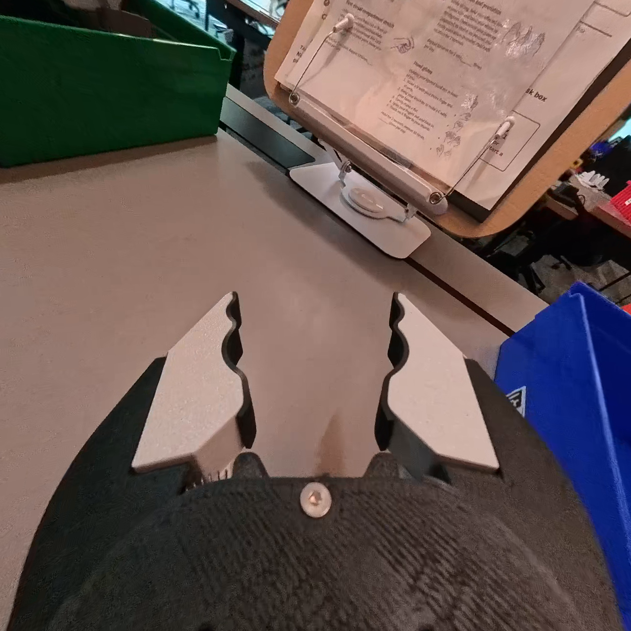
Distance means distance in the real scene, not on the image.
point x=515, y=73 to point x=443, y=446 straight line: 346 millimeters
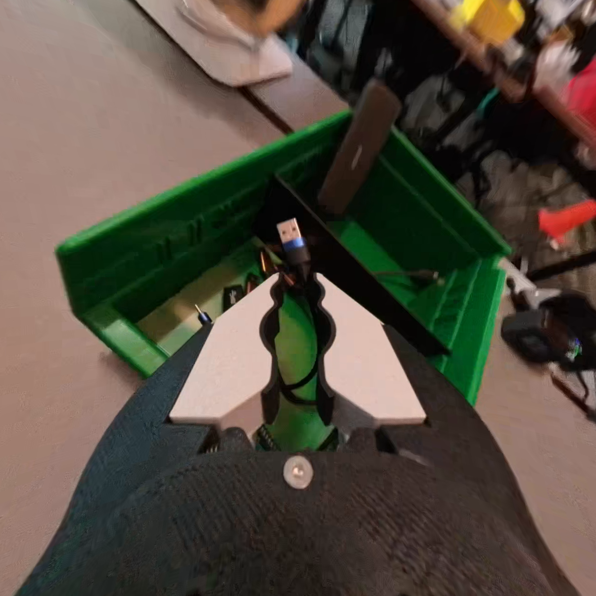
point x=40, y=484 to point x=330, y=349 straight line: 192 millimeters
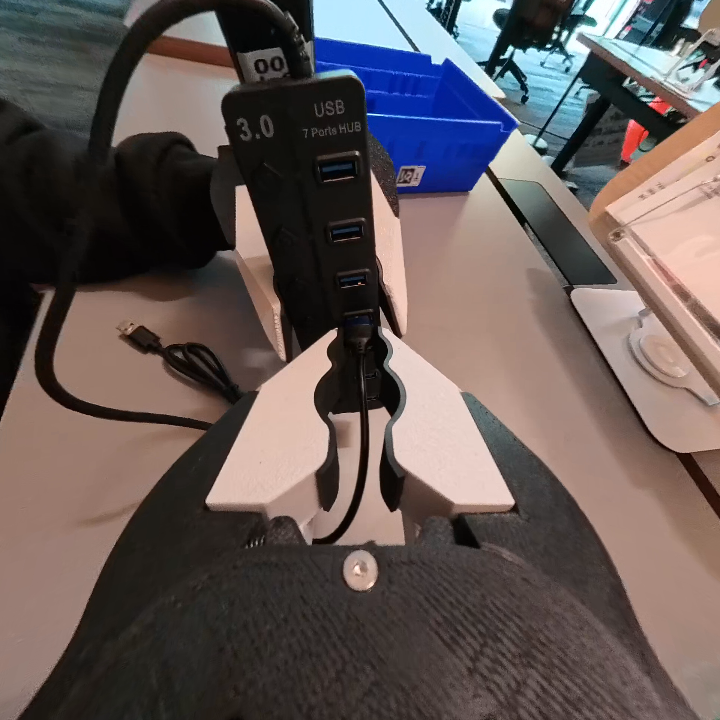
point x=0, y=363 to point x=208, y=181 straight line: 210 millimeters
